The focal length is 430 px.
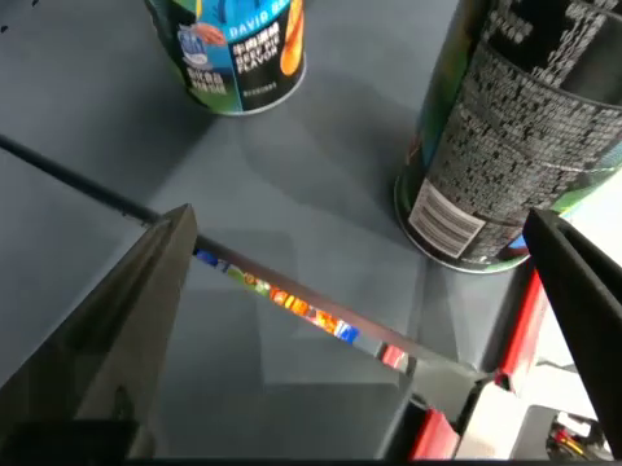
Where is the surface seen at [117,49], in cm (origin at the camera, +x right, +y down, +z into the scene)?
(-10.5, -9.9, 24.0)

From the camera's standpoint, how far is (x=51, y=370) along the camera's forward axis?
7.4 cm

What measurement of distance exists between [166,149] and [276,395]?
4.95 inches

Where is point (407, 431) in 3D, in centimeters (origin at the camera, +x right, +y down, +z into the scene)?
(3.5, 7.2, 15.3)

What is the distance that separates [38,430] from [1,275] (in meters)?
0.149

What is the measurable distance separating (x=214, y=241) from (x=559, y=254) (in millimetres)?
133

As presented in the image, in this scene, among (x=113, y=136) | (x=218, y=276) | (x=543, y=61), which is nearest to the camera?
(x=543, y=61)

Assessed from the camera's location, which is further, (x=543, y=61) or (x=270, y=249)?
(x=270, y=249)

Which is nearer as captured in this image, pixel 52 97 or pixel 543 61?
pixel 543 61

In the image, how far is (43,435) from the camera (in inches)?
2.53

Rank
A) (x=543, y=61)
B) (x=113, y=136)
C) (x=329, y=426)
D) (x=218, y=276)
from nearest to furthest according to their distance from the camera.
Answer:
(x=543, y=61)
(x=329, y=426)
(x=218, y=276)
(x=113, y=136)

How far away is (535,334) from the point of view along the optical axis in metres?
0.171

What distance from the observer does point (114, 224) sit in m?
0.193

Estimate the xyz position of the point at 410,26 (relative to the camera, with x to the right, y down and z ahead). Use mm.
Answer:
(56, -116, 241)

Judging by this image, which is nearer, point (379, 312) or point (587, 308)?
point (587, 308)

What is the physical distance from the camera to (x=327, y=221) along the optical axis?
0.189 m

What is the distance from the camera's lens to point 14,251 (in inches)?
7.45

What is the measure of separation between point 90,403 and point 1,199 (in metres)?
0.171

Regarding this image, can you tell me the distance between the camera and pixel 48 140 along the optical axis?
21.5 cm

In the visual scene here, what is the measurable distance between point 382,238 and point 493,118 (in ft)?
0.278

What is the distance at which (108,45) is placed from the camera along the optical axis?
0.241 meters

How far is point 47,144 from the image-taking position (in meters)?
0.214

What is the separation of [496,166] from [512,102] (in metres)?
0.023
